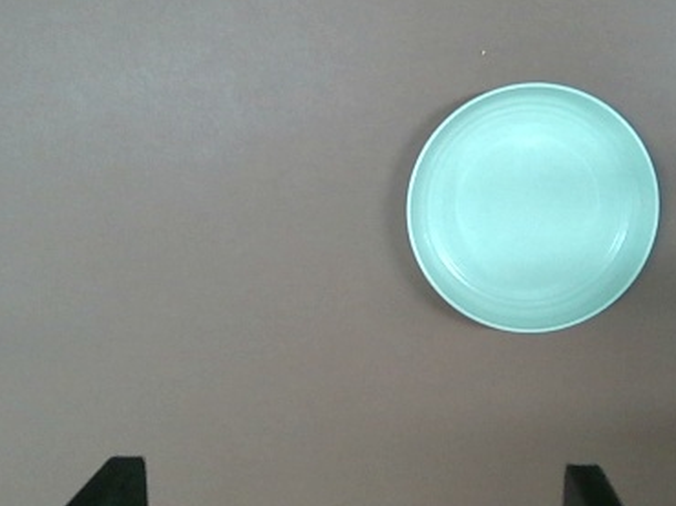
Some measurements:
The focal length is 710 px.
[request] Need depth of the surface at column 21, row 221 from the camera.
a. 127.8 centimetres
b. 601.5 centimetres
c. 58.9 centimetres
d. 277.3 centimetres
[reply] c.
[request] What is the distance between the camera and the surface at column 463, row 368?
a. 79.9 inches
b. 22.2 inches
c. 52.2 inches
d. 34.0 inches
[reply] b.
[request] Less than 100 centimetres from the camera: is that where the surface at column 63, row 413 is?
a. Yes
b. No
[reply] a.
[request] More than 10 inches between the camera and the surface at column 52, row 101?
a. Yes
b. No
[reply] a.
